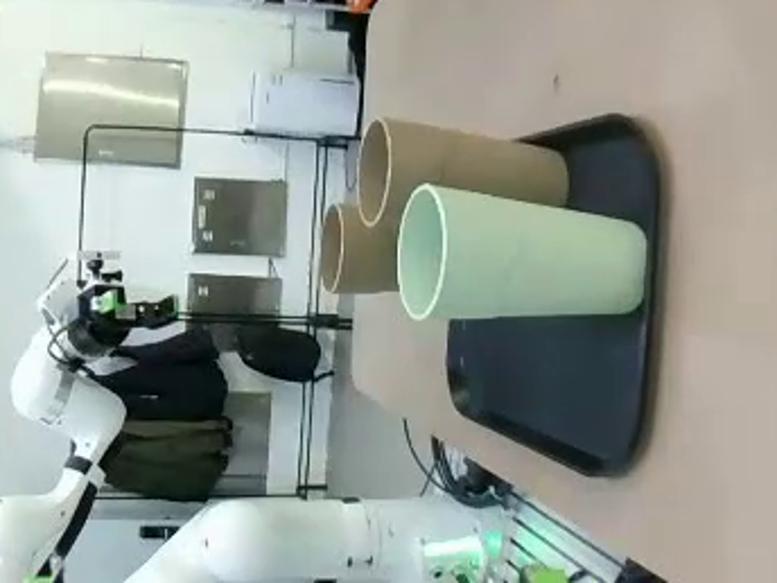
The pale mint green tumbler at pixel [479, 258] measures 7.2 cm across.
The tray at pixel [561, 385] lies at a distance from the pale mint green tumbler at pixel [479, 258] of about 20.8 cm.
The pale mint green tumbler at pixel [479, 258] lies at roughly 47.8 cm from the camera.
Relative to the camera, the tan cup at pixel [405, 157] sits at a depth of 57.9 cm.
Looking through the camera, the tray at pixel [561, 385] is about 63.6 cm away.
